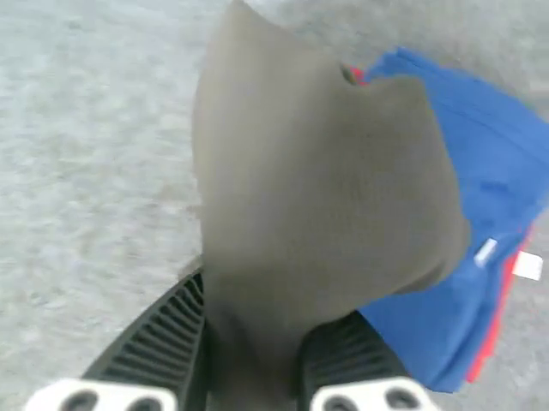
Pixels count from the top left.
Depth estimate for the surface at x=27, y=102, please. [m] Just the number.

0.30

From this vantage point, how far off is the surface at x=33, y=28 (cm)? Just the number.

31

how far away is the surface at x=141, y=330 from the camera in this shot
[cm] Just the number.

9

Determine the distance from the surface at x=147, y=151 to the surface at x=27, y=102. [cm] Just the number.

10

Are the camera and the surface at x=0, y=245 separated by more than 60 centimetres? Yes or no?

No

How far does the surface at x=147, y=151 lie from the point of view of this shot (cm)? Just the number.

30

